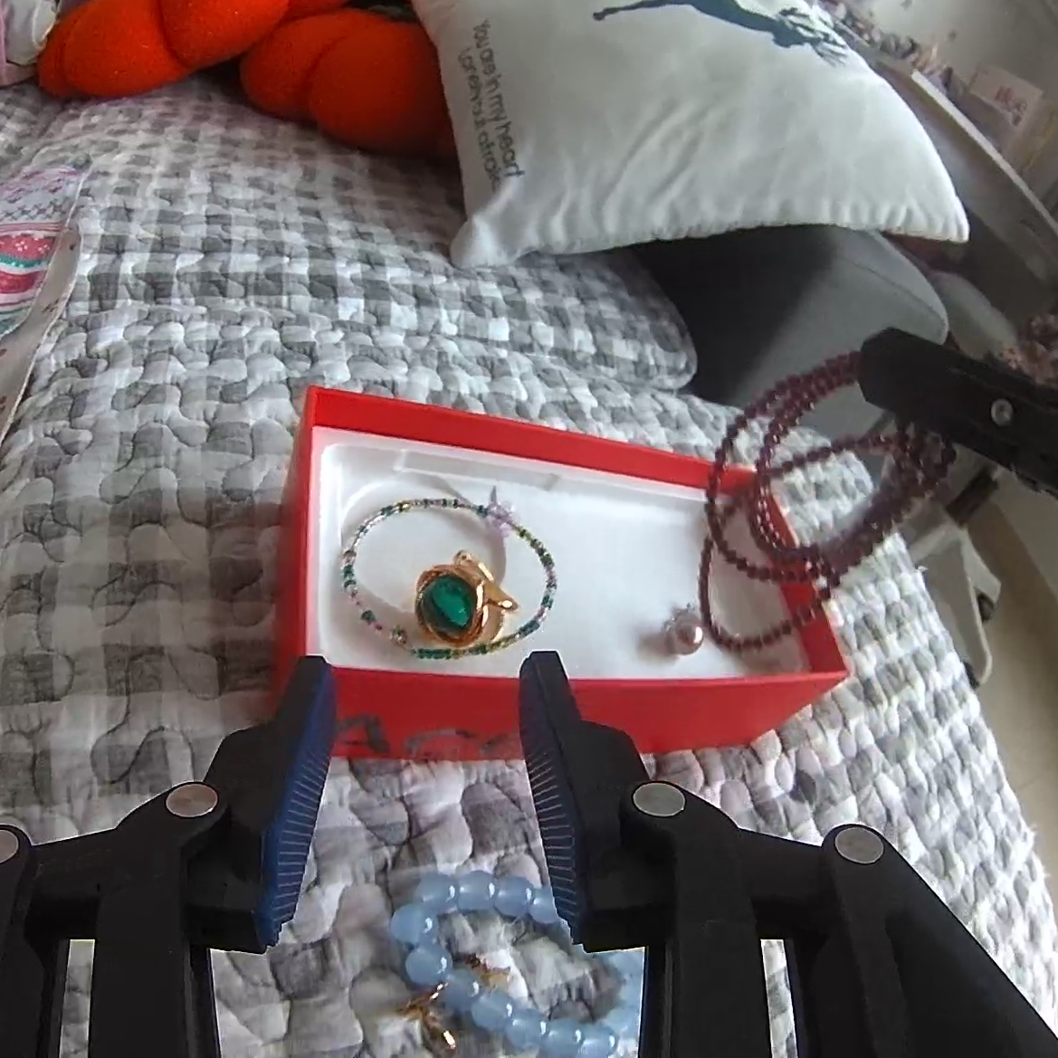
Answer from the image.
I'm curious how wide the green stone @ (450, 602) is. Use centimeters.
It's about 1.5 cm across.
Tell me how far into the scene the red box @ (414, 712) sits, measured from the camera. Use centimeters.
The red box @ (414, 712) sits about 15.6 cm away.
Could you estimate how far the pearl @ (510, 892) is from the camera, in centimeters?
I'd estimate 16.3 cm.
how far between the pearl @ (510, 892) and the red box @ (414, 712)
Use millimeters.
approx 65 mm
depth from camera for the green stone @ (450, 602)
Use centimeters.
Somewhere near 16.8 cm.
